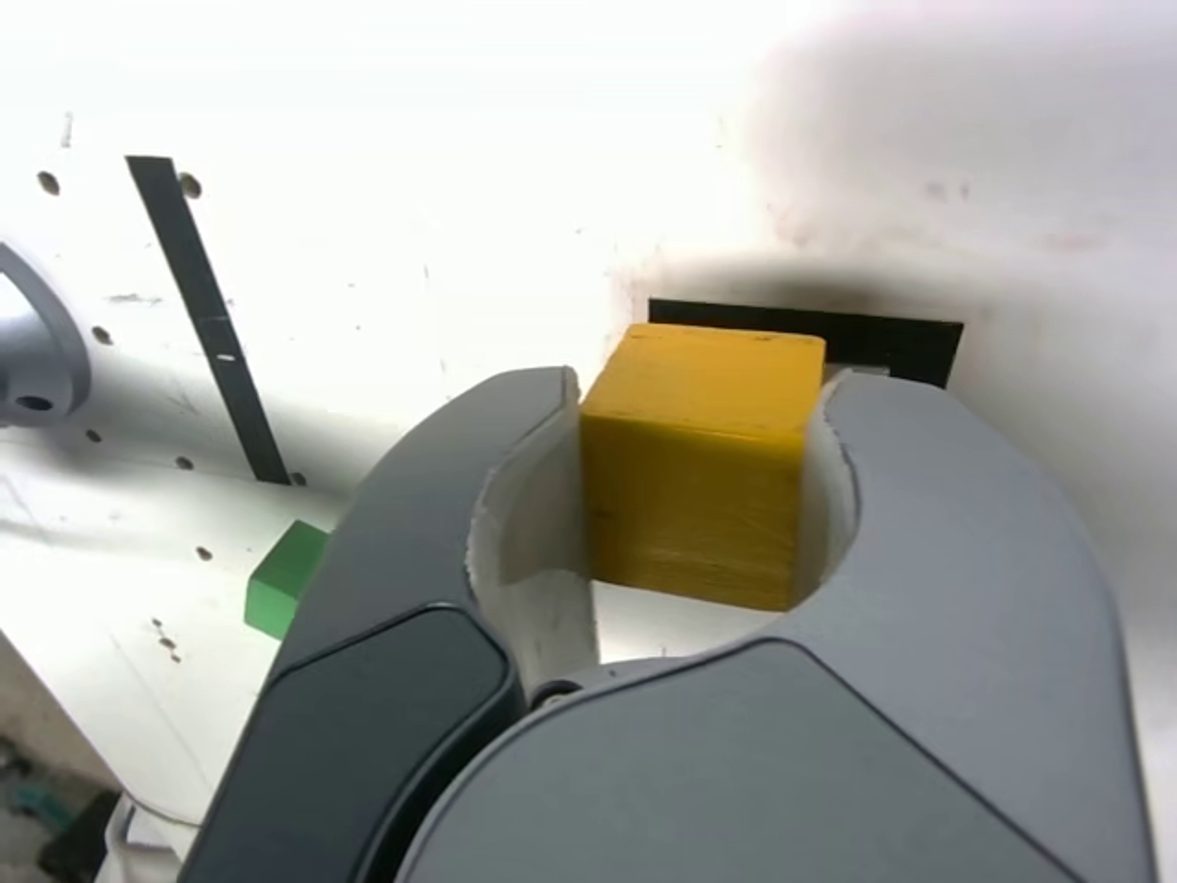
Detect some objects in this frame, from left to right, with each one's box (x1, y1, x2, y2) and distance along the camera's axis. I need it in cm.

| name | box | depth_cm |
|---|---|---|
| black tape strip | [127, 156, 291, 484] | 25.8 |
| green block | [245, 521, 329, 640] | 32.4 |
| black tape strip | [649, 300, 964, 388] | 22.6 |

